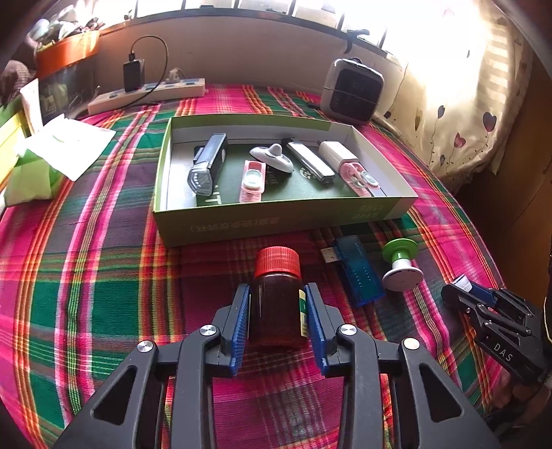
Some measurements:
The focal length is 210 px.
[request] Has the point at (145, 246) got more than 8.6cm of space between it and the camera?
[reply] Yes
